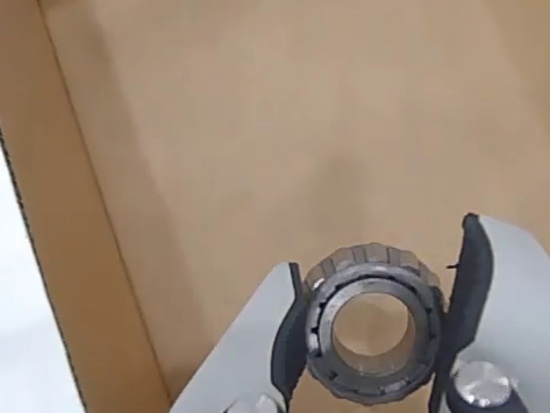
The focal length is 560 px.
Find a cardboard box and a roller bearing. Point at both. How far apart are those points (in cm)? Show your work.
Cardboard box: pixel (320, 55), depth ≈ 21.4 cm
Roller bearing: pixel (370, 269), depth ≈ 11.7 cm
Gap in the image plane ≈ 8.3 cm
Depth gap = 21.4 - 11.7 = 9.7 cm
Distance = √(gap in the image plane² + depth gap²) = √(8.3² + 9.7²) = 12.8 cm
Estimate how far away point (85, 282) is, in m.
0.163
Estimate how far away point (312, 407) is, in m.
0.192
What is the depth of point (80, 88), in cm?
21.4
